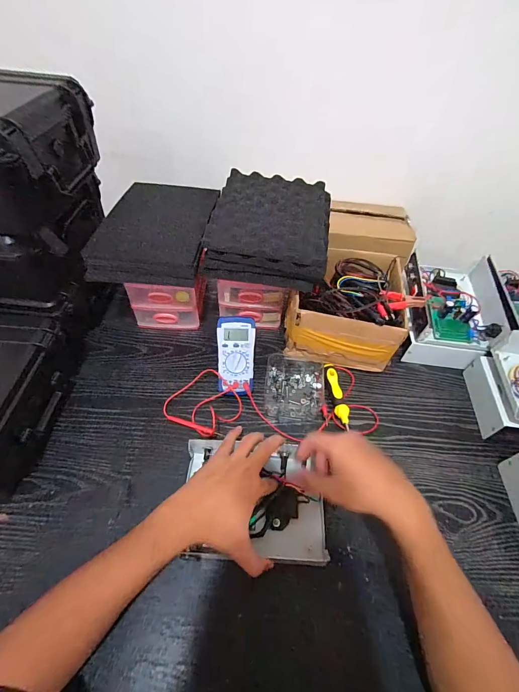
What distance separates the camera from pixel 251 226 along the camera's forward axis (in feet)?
1.816

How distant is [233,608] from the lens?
1.357 ft

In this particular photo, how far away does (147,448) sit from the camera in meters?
0.529

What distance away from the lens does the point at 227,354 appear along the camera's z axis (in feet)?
1.864

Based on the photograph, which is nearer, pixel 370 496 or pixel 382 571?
pixel 370 496

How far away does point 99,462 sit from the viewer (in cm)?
51.0

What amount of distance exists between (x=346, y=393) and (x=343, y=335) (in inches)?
4.48

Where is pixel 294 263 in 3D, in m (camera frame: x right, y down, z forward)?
(0.057, -0.134, 0.518)

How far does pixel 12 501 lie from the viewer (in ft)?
1.537

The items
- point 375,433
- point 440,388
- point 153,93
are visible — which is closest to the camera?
point 375,433

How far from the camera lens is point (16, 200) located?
1.440 ft

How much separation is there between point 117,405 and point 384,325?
0.486 meters

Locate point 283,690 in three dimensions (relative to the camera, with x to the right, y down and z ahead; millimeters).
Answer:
(28, 402, 374)

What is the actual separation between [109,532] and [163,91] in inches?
41.01

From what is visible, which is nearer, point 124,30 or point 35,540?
point 35,540

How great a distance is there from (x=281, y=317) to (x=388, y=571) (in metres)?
0.461

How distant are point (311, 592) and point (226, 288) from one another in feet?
1.663

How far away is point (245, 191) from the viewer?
61.9 cm

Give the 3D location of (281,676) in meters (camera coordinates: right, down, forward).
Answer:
(0.027, 0.393, 0.381)

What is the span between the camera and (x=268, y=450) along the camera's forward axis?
0.444 metres

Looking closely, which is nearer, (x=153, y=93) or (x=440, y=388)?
(x=440, y=388)

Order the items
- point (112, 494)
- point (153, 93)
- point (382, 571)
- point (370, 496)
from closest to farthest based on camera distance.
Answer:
point (370, 496) → point (382, 571) → point (112, 494) → point (153, 93)

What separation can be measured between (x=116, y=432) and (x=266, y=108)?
3.984 ft
